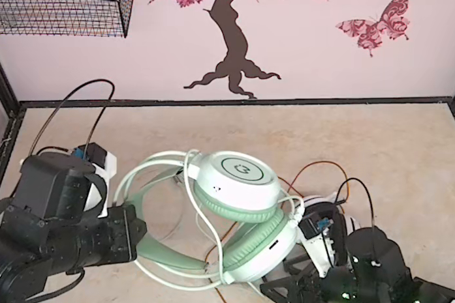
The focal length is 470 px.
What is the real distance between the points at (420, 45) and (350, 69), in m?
0.176
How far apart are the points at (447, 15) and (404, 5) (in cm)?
12.0
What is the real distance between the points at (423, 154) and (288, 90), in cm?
37.0
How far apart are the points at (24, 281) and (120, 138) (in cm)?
77.7
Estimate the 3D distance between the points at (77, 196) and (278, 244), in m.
0.228
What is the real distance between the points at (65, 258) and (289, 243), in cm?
24.8
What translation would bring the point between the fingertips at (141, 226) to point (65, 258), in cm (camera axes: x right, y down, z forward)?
-5.0, 0.4, -17.1
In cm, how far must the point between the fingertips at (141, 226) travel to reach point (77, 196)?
20.2
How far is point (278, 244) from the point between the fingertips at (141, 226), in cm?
21.0
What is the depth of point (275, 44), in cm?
116.3
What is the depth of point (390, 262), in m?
0.625
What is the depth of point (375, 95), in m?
1.241
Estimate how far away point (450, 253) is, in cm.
96.0
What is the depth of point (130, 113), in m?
1.246
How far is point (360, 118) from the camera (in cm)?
120.7
